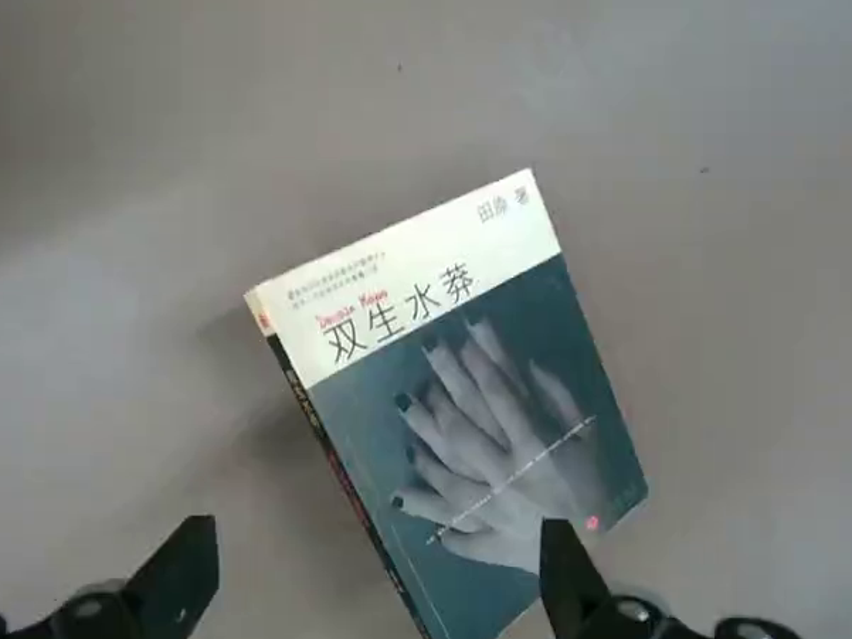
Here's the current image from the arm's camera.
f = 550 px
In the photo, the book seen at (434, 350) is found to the right of the gripper.
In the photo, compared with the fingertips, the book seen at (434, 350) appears higher.
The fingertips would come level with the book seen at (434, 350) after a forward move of 122 millimeters.
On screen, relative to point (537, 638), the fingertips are higher.
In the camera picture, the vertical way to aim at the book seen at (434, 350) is up.
